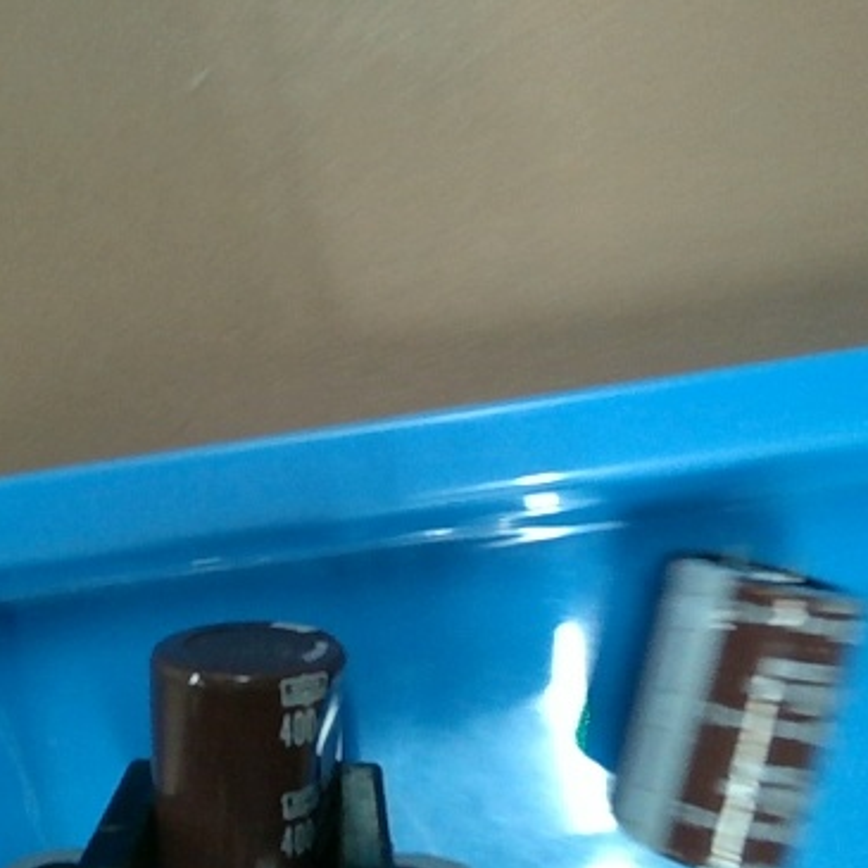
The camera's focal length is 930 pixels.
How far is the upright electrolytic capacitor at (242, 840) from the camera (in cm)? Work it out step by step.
Physical size ≈ 2.6 cm
Edges: (158, 840), (334, 840)
Size in the image = 334 − 158 = 176 px
Depth = focal length × physical size / size in the image = 930 × 2.6 / 176 = 13.7 cm
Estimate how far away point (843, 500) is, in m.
0.159
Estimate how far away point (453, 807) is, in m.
0.171
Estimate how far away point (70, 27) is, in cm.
16.1
